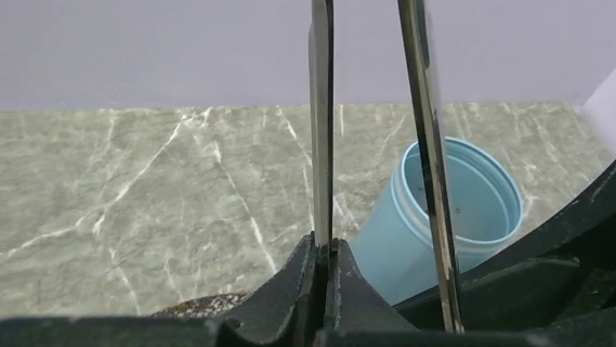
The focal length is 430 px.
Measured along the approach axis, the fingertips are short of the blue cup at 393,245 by 103 mm.
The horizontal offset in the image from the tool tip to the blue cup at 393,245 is 43 mm right.
